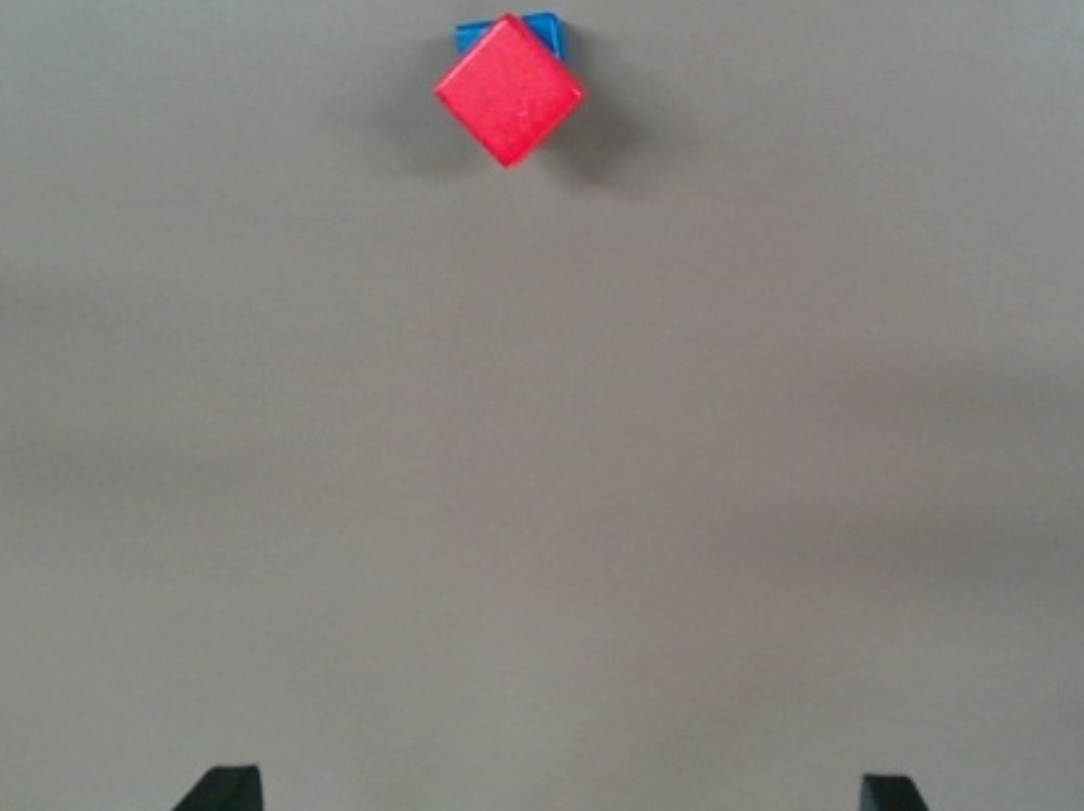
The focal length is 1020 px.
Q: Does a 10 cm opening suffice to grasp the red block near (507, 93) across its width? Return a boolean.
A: True
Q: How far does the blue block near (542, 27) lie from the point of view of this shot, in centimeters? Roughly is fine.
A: Approximately 49 cm.
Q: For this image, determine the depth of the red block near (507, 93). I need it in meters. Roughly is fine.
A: Approximately 0.45 m.
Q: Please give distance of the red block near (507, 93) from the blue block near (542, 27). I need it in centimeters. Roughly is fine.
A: Approximately 5 cm.
